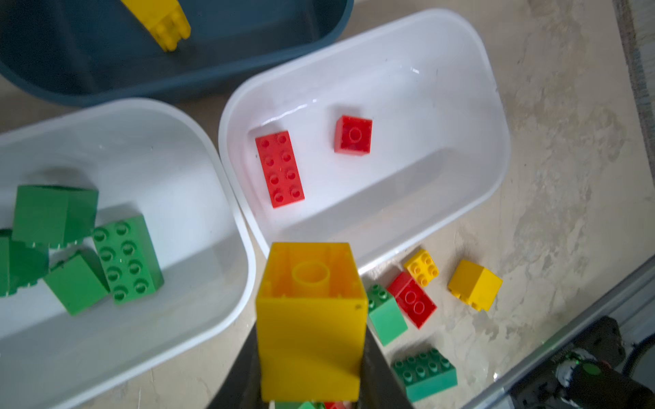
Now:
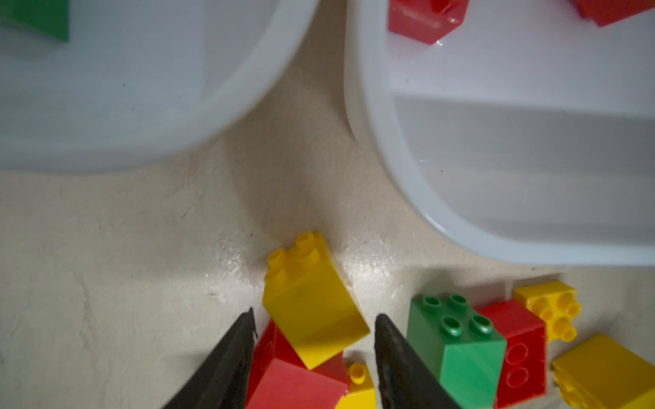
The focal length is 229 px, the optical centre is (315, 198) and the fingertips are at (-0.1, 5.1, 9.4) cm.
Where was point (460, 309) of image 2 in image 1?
[375, 292]
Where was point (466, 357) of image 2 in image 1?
[380, 314]
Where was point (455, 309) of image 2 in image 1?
[373, 293]
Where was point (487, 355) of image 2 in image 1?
[388, 308]
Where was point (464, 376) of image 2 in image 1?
[384, 323]
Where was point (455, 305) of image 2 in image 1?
[373, 291]
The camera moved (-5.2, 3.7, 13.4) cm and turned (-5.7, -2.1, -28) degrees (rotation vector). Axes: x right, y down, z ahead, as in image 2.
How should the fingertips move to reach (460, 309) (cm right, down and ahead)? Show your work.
In image 1: (375, 292)
Lens distortion: small
With the camera's turn undone = (375, 292) rotated by (5.7, 2.1, 28) degrees = (337, 286)
Disparity in x = 337 - 460 = -123 px
Pixels from centre = 337 - 315 = 22 px
Depth = (focal length * move right - pixels from centre * move ahead) / disparity = (229 * (-5.2) - 22 * 13.4) / (-123) = (-1190.8 - 294.8) / (-123) = -1485.6 / (-123) = 12.1 cm
Right of the camera ~ 7.8 cm
Down from the camera ~ 5.5 cm
Offset = (right, down, depth) - fingertips = (7.8, 5.5, 12.1) - (-0.1, 5.1, 9.4) = (7.9, 0.4, 2.7) cm
If I closed now, would that point be between the fingertips? no
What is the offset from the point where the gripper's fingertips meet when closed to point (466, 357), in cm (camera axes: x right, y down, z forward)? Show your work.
In image 1: (380, 314)
Lens distortion: small
With the camera's turn undone = (380, 314) rotated by (5.7, 2.1, 28) degrees = (331, 306)
Disparity in x = 331 - 466 = -135 px
Pixels from centre = 331 - 315 = 16 px
Depth = (focal length * move right - pixels from centre * move ahead) / disparity = (229 * (-5.2) - 16 * 13.4) / (-135) = (-1190.8 - 214.4) / (-135) = -1405.2 / (-135) = 10.4 cm
Right of the camera ~ 6.9 cm
Down from the camera ~ 6.8 cm
Offset = (right, down, depth) - fingertips = (6.9, 6.8, 10.4) - (-0.1, 5.1, 9.4) = (7.0, 1.7, 1.0) cm
If I closed now, would that point be between the fingertips? no
